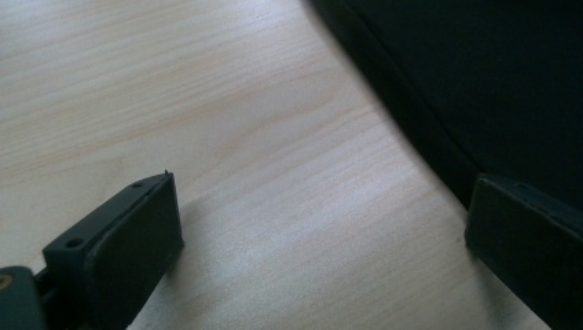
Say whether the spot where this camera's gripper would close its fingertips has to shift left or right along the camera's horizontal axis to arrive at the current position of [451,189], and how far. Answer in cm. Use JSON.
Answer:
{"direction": "right", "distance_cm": 4.3}

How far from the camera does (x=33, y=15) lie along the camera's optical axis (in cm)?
15.2

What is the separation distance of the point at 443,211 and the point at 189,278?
0.090 meters

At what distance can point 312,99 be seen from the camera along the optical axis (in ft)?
0.419

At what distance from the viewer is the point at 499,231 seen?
76mm

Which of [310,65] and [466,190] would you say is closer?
[466,190]

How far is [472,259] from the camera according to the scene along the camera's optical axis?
95 mm

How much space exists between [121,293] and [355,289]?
2.57 inches

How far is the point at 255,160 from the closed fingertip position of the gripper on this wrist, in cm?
2.5

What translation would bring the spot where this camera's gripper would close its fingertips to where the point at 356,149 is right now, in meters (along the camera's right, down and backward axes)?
(0.016, -0.014, -0.003)

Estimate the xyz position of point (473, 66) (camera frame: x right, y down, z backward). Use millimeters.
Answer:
(79, -43, -128)

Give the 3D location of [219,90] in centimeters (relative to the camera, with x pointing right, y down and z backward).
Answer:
(-3.2, -3.3, -13.0)

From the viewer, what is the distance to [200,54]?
14.0 centimetres

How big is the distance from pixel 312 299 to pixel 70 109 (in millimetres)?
125

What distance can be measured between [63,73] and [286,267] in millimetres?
133

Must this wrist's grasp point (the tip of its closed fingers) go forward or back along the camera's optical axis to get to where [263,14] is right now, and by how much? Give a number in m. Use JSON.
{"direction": "forward", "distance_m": 0.039}

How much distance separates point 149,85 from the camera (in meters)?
0.132

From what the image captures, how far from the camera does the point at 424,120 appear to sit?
0.111 meters

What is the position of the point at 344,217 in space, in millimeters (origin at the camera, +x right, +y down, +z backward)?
(18, 18, -104)

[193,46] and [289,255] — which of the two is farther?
[193,46]

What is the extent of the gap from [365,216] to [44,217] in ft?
0.373

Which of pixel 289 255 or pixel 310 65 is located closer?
pixel 289 255

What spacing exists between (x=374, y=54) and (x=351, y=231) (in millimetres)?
78

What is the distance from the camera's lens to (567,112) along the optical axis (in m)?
0.114

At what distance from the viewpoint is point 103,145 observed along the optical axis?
0.118 m
